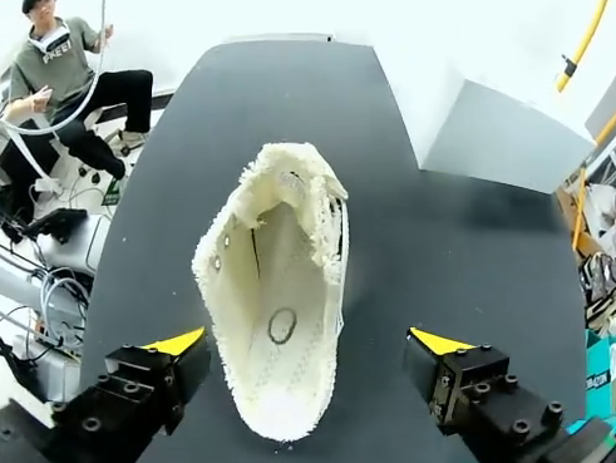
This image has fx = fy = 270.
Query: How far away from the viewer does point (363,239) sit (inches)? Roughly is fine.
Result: That's 10 in.
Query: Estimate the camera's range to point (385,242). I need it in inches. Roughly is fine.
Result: Depth: 10 in.
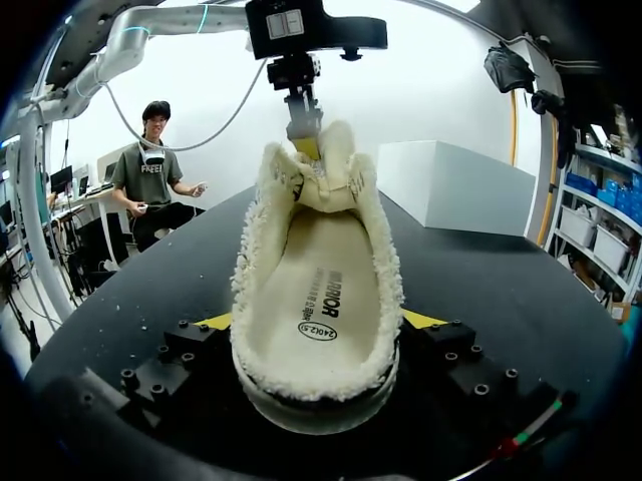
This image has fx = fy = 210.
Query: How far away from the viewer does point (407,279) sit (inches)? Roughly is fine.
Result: That's 7 in.
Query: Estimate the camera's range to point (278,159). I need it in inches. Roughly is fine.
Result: Depth: 5 in.
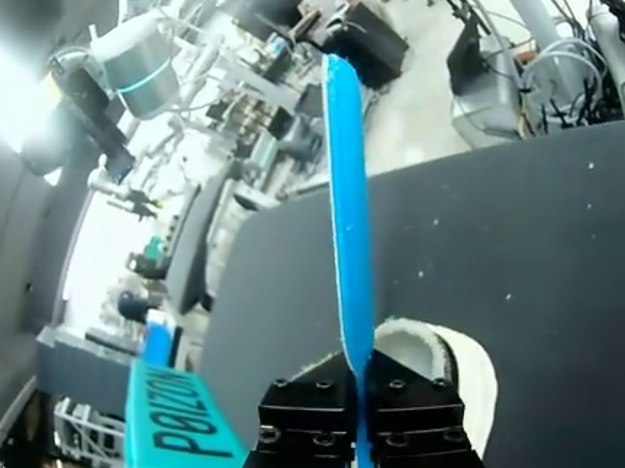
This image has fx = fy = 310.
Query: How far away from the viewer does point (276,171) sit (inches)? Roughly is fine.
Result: That's 119 in.
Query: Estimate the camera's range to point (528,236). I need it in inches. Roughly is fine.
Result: Depth: 6 in.
